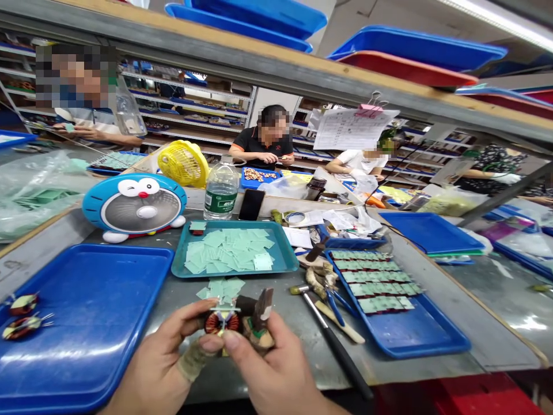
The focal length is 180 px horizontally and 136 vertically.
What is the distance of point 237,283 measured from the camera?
471mm

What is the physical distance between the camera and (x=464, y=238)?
35.90 inches

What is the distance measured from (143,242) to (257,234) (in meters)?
0.355

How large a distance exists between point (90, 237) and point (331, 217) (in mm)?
832

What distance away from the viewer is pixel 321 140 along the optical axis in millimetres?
384

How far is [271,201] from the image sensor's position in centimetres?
71.5

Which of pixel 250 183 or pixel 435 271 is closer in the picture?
pixel 435 271

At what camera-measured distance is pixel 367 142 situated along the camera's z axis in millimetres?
406

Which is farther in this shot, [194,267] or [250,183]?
[250,183]

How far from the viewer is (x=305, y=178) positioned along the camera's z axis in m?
1.260

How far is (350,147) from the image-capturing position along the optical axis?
409 mm

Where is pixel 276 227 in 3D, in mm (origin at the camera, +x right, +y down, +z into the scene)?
(-3, 100, 680)

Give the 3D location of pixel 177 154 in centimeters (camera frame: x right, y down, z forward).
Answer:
(-38.7, -27.8, 66.8)

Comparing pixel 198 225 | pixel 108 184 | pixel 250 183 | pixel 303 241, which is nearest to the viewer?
pixel 108 184

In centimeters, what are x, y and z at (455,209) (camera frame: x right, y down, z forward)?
(90.6, 1.4, 105.3)

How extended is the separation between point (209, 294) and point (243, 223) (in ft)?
1.001

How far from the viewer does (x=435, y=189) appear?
1.602 meters

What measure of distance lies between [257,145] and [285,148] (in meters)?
0.231

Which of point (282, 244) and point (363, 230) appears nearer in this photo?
point (282, 244)

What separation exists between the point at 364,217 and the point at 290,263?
441mm

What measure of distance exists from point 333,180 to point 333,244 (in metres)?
0.579

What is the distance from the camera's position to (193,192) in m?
0.636

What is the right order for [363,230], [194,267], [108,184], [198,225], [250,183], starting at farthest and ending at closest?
[250,183]
[363,230]
[198,225]
[194,267]
[108,184]
